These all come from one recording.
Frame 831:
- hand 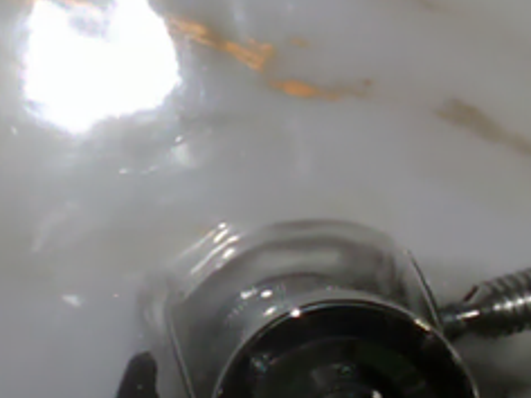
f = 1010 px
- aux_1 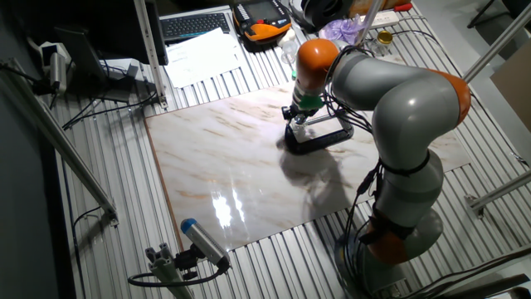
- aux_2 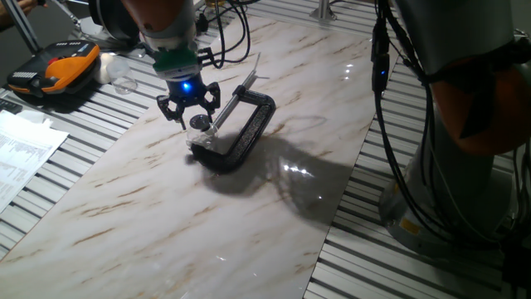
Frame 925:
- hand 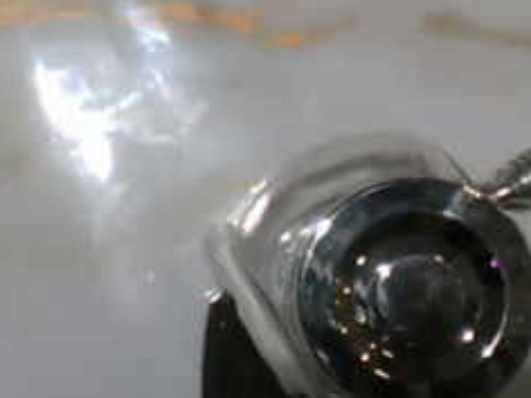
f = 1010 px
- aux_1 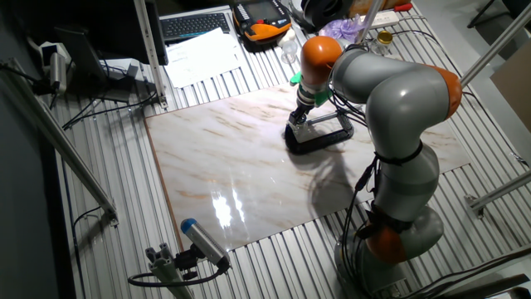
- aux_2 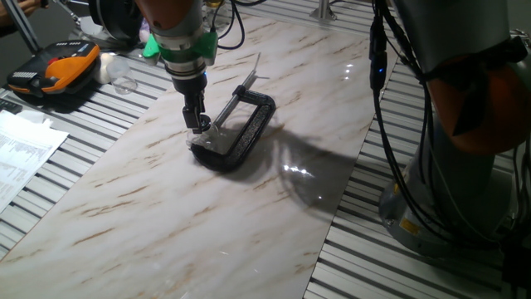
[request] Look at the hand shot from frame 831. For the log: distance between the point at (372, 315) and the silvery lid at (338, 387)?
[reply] approx. 1.5 cm
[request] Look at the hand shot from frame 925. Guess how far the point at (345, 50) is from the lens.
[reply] approx. 30.9 cm
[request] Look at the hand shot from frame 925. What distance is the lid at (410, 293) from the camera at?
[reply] approx. 22.7 cm
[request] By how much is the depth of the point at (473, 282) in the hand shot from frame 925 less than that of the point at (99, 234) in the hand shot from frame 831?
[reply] 4.8 cm
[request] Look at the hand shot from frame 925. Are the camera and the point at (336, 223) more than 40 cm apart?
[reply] no
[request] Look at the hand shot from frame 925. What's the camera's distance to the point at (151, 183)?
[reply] approx. 30.4 cm
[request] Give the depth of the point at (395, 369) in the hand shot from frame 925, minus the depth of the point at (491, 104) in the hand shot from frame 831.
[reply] -6.1 cm
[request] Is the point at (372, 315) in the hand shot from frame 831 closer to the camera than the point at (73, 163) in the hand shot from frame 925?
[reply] yes
